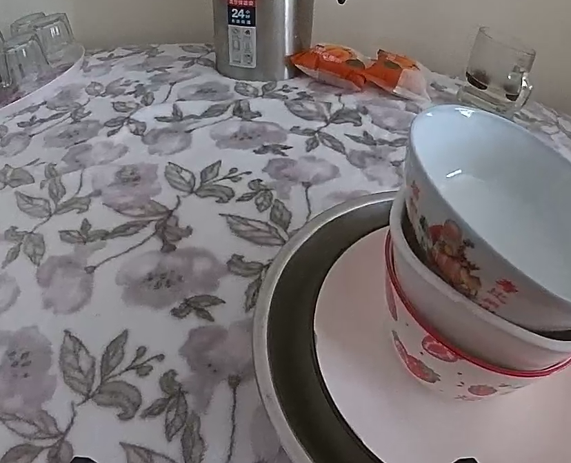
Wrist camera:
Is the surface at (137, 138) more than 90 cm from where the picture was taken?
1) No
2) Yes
1)
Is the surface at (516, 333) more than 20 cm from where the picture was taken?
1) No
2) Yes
1)
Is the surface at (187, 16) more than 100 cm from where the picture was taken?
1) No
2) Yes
1)
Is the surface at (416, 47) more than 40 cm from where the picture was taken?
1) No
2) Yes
2)
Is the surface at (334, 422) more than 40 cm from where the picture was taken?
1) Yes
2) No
2)
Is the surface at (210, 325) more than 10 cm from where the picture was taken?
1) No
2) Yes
2)
